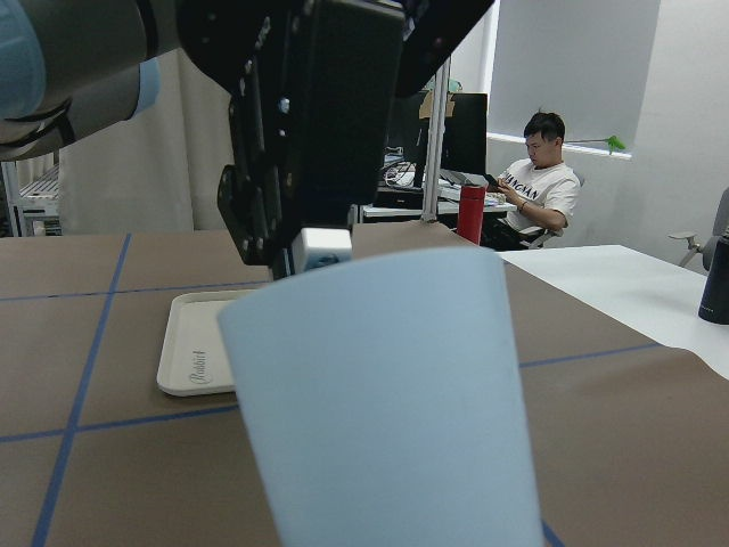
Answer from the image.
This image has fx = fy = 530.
What's the z-distance of point x=68, y=324 from the camera?
Estimated at 78.1 cm.

For point x=136, y=266 and point x=439, y=24, how much farther from the camera is the first?
Depth difference is 82.3 cm.

Can you tell how far point x=656, y=296 is from the camera?
About 129.6 cm from the camera.

From the viewpoint of this shot, is point x=525, y=484 under 17 cm away?
yes

distance camera point x=163, y=196
Close to 179.4 cm.

